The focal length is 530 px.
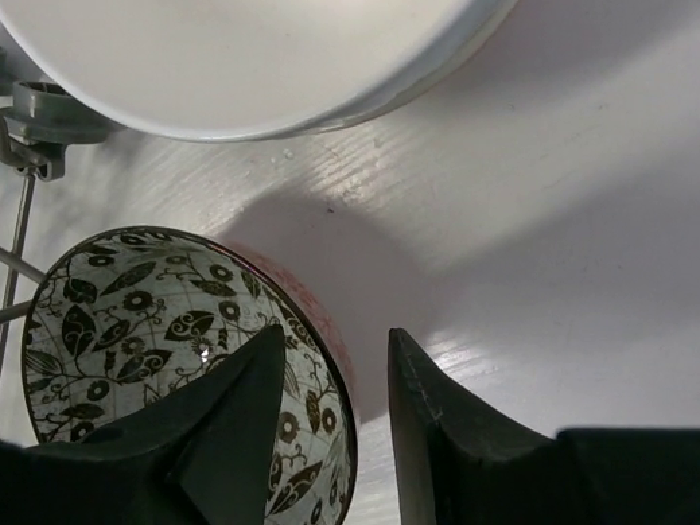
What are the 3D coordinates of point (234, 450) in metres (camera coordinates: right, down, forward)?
(-0.020, 0.033, 0.091)

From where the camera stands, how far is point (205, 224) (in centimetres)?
20.5

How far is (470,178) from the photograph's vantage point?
0.554ft

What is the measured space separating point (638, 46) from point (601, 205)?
0.045 meters

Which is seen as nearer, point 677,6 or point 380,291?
point 677,6

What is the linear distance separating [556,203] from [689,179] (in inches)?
1.43

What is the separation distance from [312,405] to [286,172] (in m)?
0.084

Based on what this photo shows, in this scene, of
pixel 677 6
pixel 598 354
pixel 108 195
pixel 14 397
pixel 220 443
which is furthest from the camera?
pixel 14 397

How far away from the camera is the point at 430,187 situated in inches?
6.84

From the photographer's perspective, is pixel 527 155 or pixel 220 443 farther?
pixel 527 155

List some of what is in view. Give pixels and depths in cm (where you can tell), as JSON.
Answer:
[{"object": "flower bowl", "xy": [167, 345], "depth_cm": 20.3}, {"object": "table", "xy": [557, 224], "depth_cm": 16.3}, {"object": "rack", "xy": [31, 97], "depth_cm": 17.9}, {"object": "white bowl", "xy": [248, 35]}]

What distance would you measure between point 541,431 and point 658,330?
0.051m

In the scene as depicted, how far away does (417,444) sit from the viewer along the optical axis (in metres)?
0.079

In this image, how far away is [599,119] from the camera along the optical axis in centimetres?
15.4

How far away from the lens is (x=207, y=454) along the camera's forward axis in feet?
0.247

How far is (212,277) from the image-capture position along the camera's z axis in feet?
0.615

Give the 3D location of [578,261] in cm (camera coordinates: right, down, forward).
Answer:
(7.1, 0.0, 16.4)

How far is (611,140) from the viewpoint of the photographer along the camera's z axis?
154mm
